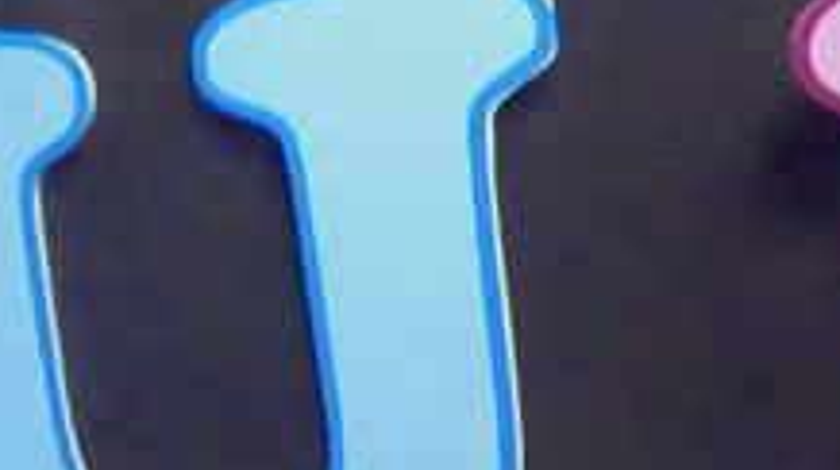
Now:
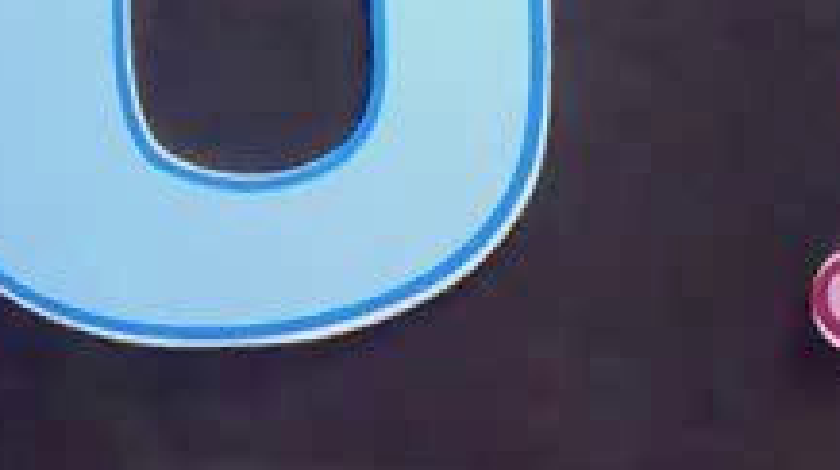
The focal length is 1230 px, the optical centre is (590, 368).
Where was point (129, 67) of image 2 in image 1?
[73, 446]
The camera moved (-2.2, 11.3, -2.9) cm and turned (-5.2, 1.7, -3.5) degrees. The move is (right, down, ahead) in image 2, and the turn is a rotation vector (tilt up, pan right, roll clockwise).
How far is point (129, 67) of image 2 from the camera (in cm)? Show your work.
In image 1: (73, 446)
Lens distortion: too large to triangulate
Depth by eye: about 46.0 cm
